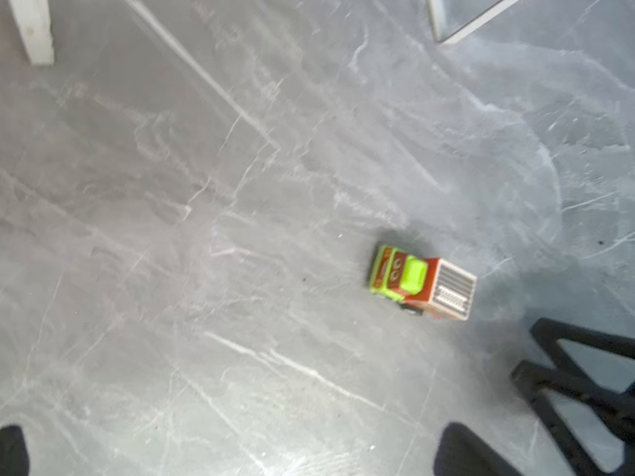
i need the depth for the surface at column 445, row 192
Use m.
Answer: 0.325 meters
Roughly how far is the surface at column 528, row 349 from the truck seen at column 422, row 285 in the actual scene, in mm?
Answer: 126 millimeters
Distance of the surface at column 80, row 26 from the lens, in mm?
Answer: 213 millimeters
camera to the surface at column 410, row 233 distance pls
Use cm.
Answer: 30.7 centimeters
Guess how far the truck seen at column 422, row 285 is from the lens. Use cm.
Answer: 27.0 centimeters
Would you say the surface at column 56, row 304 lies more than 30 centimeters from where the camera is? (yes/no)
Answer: no
